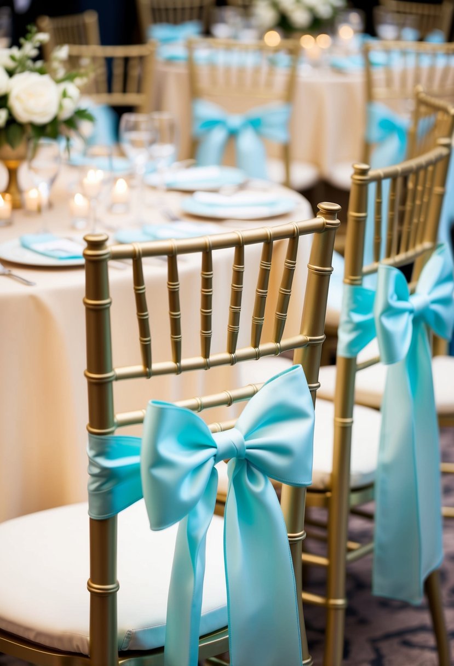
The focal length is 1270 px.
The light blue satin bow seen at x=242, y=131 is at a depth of 417.5cm.
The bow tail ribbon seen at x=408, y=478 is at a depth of 235.1cm.
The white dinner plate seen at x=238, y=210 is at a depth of 260.9cm.
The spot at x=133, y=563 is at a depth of 199.9cm.
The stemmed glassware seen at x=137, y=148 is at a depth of 274.5cm.
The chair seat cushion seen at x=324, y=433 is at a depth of 241.7cm.
